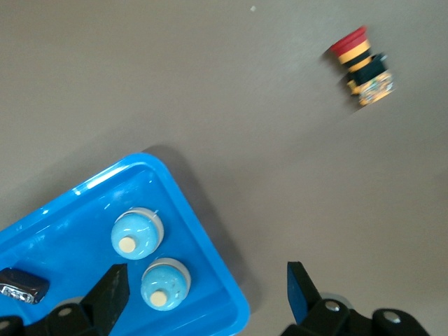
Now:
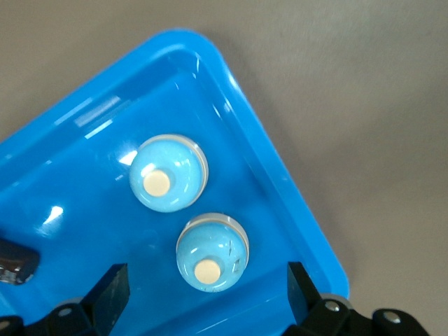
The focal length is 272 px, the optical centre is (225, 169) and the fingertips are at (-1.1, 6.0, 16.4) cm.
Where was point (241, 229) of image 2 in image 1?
[184, 269]
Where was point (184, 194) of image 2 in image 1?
[146, 247]
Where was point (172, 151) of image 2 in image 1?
[137, 223]
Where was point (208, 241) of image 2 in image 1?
[160, 278]
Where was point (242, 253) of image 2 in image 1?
[183, 285]
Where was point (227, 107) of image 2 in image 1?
[171, 198]
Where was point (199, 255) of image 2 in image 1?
[154, 287]
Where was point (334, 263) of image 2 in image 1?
[239, 296]
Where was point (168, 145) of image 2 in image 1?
[135, 219]
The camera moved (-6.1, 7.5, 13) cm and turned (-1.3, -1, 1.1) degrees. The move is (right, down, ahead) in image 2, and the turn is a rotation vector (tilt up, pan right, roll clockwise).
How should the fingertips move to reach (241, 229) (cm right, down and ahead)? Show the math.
Match in image 1: (184, 269)
Lens distortion: small
With the camera's turn undone = (184, 269) rotated by (1.3, 1, -1.1) degrees = (191, 263)
Parallax in x = 191 - 241 = -50 px
Pixels from centre = 191 - 225 = -34 px
Depth = (focal length × move right - pixels from centre × move ahead) / parallax = (272 × (-6.1) - (-34) × 13) / (-50) = (-1659.2 - (-442)) / (-50) = -1217.2 / (-50) = 24.3 cm
Right of the camera = (x - centre x) × depth / focal length = (241 - 225) × 24.3 / 272 = 1.4 cm
Down from the camera = (y - centre y) × depth / focal length = (229 - 169) × 24.3 / 272 = 5.4 cm
Offset = (right, down, depth) - fingertips = (1.4, 5.4, 24.3) - (-1.1, 6.0, 16.4) = (2.5, -0.6, 7.9) cm
Between the fingers? no
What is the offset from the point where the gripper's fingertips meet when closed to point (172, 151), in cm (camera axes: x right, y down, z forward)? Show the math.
Match in image 1: (137, 223)
Lens distortion: small
With the camera's turn undone = (137, 223) rotated by (1.3, 1, -1.1) degrees = (144, 218)
Parallax in y = 218 - 151 = 67 px
Pixels from centre = 218 - 169 = 49 px
Depth = (focal length × move down - pixels from centre × move ahead) / parallax = (272 × 7.5 - 49 × 13) / 67 = (2040 - 637) / 67 = 1403 / 67 = 20.9 cm
Right of the camera = (x - centre x) × depth / focal length = (172 - 225) × 20.9 / 272 = -4.1 cm
Down from the camera = (y - centre y) × depth / focal length = (151 - 169) × 20.9 / 272 = -1.4 cm
Offset = (right, down, depth) - fingertips = (-4.1, -1.4, 20.9) - (-1.1, 6.0, 16.4) = (-3.0, -7.4, 4.5) cm
Between the fingers? no
